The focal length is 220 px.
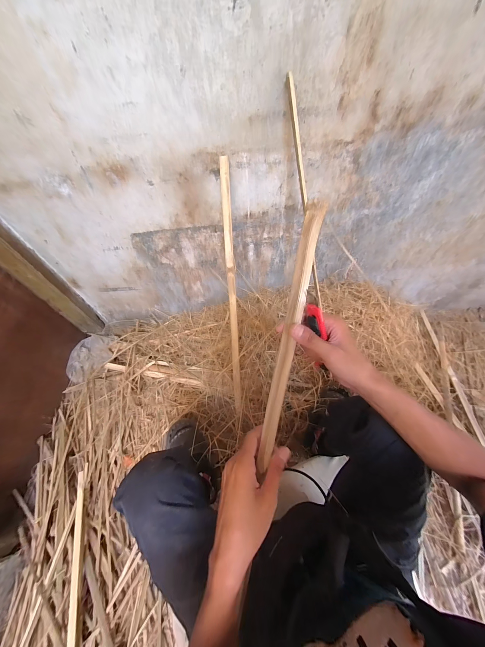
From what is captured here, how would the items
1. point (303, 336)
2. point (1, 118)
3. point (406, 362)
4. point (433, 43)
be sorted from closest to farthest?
point (303, 336) < point (433, 43) < point (1, 118) < point (406, 362)

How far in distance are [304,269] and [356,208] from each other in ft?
1.93

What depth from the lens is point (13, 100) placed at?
0.50 meters

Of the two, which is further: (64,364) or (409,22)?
(64,364)

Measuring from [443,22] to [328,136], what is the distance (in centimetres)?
23.6

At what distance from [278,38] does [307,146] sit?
0.657 feet

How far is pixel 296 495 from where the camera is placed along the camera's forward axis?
0.58m

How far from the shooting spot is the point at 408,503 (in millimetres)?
395

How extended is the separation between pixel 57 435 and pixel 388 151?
4.846ft

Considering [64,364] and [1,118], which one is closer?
[1,118]

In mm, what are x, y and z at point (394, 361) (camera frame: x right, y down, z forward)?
(547, 139, 805)

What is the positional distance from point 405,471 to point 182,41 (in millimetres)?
923

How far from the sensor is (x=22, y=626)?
0.60 metres

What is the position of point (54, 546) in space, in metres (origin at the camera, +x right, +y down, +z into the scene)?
(-0.578, 0.684, 0.684)

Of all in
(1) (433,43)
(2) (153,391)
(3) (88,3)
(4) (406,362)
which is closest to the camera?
(3) (88,3)

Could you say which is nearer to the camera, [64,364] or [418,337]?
[418,337]

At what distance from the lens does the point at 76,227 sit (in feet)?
2.50

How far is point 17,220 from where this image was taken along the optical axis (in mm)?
725

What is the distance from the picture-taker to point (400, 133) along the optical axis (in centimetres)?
55.9

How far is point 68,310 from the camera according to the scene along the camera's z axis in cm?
103.0

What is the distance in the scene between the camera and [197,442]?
30.24 inches

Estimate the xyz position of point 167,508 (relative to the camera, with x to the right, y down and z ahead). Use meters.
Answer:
(-0.121, 0.299, 0.361)

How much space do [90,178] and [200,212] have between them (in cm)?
31.4
